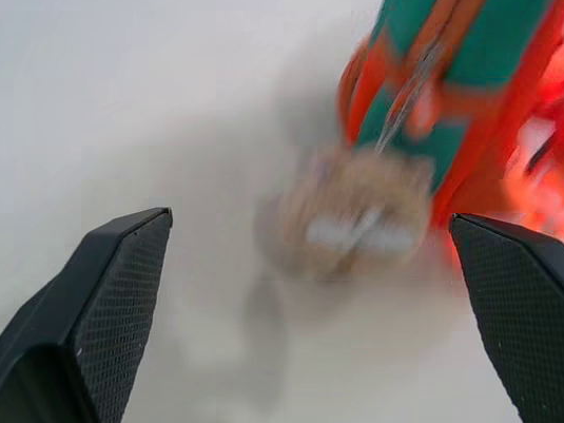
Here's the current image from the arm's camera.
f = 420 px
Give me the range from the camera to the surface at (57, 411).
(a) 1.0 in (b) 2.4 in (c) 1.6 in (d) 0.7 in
b
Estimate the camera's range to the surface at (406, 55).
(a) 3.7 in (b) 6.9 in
b
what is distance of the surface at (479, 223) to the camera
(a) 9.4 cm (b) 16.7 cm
a
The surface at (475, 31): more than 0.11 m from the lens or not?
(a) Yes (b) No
a
